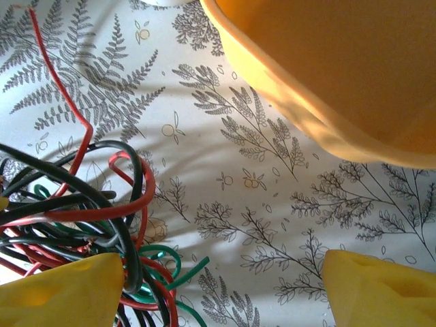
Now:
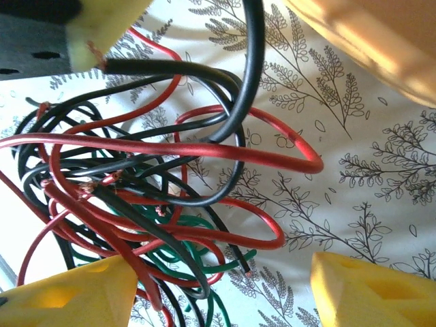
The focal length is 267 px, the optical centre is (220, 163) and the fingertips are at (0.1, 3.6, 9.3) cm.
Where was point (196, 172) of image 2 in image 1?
[176, 208]
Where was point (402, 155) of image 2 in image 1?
[330, 193]
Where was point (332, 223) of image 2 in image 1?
[287, 247]
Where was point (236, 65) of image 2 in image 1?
[214, 125]
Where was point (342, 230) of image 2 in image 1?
[295, 252]
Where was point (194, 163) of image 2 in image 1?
[175, 200]
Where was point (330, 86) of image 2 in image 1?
[282, 144]
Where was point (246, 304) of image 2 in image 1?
out of view
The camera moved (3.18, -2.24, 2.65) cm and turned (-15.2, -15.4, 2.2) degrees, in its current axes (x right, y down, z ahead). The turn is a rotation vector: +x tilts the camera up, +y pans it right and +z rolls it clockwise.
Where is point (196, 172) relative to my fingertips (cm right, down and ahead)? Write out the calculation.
Same point in image 1: (176, 208)
Lens distortion: small
With the camera's turn undone = (176, 208) rotated by (15.2, 15.4, -2.2) degrees = (249, 136)
Shift in x = 249 - 196 = 53 px
Pixels from centre = 249 - 220 = 29 px
Depth = (focal length · move right - pixels from centre · move ahead) / shift = (267 · 3.18 - 29 · 2.65) / 53 = (849.06 - 76.85) / 53 = 772.21 / 53 = 14.6 cm
Right of the camera = (x - centre x) · depth / focal length = (196 - 220) · 14.6 / 267 = -1.3 cm
Down from the camera = (y - centre y) · depth / focal length = (172 - 163) · 14.6 / 267 = 0.5 cm
Offset = (right, down, depth) - fingertips = (-1.3, 0.5, 14.6) - (0.1, 3.6, 9.3) = (-1.4, -3.1, 5.3) cm
Between the fingers? no
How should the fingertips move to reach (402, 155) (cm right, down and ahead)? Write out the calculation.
Same point in image 1: (330, 193)
Lens distortion: small
With the camera's turn undone = (330, 193) rotated by (15.2, 15.4, -2.2) degrees = (429, 114)
Shift in y = 114 - 155 = -41 px
Pixels from centre = 114 - 163 = -49 px
Depth = (focal length · move down - pixels from centre · move ahead) / shift = (267 · (-2.24) - (-49) · 2.65) / (-41) = (-598.08 - (-129.85)) / (-41) = -468.23 / (-41) = 11.4 cm
Right of the camera = (x - centre x) · depth / focal length = (402 - 220) · 11.4 / 267 = 7.8 cm
Down from the camera = (y - centre y) · depth / focal length = (155 - 163) · 11.4 / 267 = -0.3 cm
Offset = (right, down, depth) - fingertips = (7.8, -0.3, 11.4) - (0.1, 3.6, 9.3) = (7.7, -3.9, 2.1) cm
Between the fingers? no
